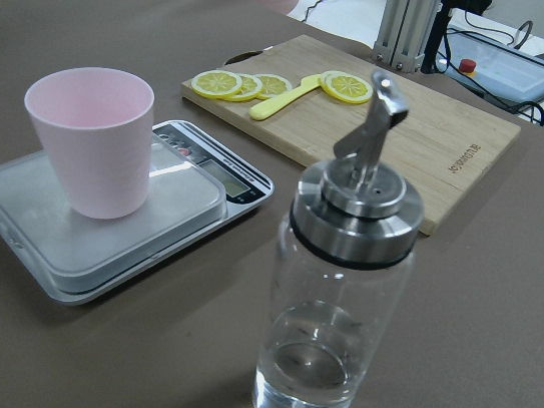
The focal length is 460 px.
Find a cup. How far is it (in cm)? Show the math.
Location: (90, 112)
Edges: (89, 67), (89, 216)
Apparent span = 216 − 67 = 149 px
True span ≈ 10.1 cm
Depth = focal length × true span / apparent span = 460 × 10.1 / 149 = 31.2 cm
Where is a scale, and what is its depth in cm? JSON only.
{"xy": [78, 256], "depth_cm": 31.0}
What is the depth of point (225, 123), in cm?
51.5
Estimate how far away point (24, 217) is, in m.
0.329
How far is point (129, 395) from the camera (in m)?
0.284
